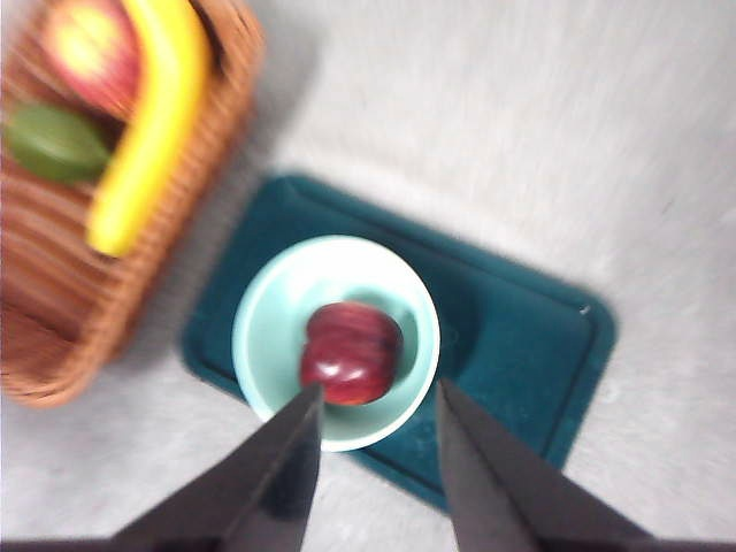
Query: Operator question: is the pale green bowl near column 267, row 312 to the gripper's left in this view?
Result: yes
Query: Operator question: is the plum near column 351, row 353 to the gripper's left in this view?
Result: yes
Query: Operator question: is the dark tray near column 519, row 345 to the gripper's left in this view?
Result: no
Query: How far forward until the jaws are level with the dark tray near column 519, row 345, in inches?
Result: 7.5 inches
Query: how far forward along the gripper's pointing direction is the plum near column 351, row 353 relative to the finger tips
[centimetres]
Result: 15.9 centimetres
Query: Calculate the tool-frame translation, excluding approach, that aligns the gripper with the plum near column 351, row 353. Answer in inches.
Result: left 0.6 inches, down 3.1 inches
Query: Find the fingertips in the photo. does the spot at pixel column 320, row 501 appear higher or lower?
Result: lower
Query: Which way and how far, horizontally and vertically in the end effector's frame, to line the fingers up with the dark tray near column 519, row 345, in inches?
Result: right 3.6 inches, down 3.6 inches
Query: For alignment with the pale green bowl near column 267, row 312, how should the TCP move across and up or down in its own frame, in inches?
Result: left 2.8 inches, down 2.7 inches
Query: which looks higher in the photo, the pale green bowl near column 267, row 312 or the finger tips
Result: the pale green bowl near column 267, row 312
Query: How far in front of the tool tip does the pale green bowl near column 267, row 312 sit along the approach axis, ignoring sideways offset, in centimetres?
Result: 19.3 centimetres
